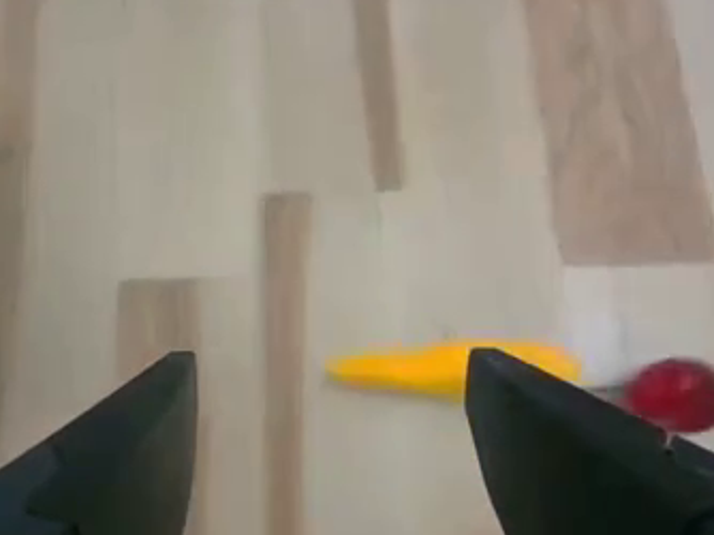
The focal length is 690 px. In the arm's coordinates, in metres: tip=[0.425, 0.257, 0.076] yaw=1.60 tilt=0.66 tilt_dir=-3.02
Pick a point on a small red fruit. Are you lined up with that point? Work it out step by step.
Small red fruit: at (676, 394)
Where the gripper would land if lowered vertically: (327, 416)
Gap right in the picture ≈ 0.088 m
Gap up in the picture ≈ 0.003 m
Picture right, in the arm's axes = (cos(yaw), sin(yaw)) = (cos(1.60), sin(1.60)) = (-0.029, 1.000)
Picture up, in the arm's axes = (-sin(yaw), cos(yaw)) = (-1.000, -0.029)
Move = gap right × picture right + gap up × picture up = 0.088 × (-0.029, 1.000) + 0.003 × (-1.000, -0.029) = (-0.006, 0.088) m
New position = tip + move = (0.425, 0.257) + (-0.006, 0.088) = (0.419, 0.345) m
Distance to move = √((-0.006)² + 0.088²) = 0.088 m
Lined up (within 0.02 m)? 0.088 ≥ 0.02, so no
